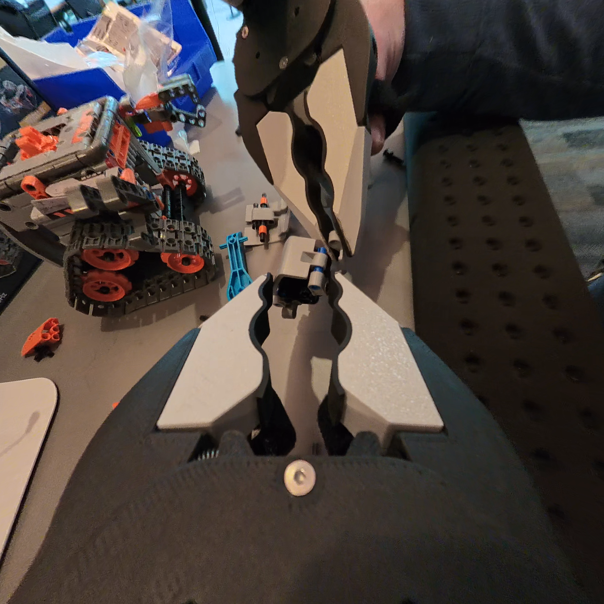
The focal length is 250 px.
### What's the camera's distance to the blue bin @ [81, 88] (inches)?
12.1 in

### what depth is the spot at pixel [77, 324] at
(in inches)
9.8 in

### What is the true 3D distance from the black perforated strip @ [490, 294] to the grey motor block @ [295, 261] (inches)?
5.0 in

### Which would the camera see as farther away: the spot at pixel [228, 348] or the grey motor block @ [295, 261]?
the grey motor block @ [295, 261]

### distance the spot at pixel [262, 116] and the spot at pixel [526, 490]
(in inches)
8.0 in

